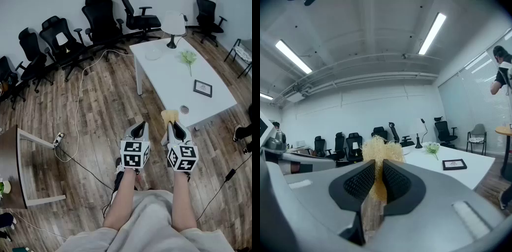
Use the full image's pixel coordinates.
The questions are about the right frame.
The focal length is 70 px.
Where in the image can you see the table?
[479,169]

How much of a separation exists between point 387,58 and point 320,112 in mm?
2973

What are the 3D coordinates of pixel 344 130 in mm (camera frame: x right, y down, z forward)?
(-1339, 156, 2218)

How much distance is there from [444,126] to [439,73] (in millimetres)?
1866

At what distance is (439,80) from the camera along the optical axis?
7.082ft

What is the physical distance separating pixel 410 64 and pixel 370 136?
290.7 cm

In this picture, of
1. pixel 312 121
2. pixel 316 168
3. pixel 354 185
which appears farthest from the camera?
pixel 312 121

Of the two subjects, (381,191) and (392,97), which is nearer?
(381,191)

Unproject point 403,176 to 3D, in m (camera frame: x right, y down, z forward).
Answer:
(0.018, 0.049, 0.064)

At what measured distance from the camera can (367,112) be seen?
7.631ft

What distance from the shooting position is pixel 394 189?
7.5 centimetres

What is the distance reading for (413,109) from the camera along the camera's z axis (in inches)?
97.84

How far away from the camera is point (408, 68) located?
2.246 m

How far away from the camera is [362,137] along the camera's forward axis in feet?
7.424

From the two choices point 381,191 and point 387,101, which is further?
point 387,101

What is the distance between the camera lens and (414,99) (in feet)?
8.249

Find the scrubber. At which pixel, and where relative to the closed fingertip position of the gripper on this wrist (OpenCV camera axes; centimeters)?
(380, 147), offset (0.7, -1.8, 1.0)

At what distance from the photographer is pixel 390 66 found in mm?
2176

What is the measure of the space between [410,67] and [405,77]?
64.8 cm
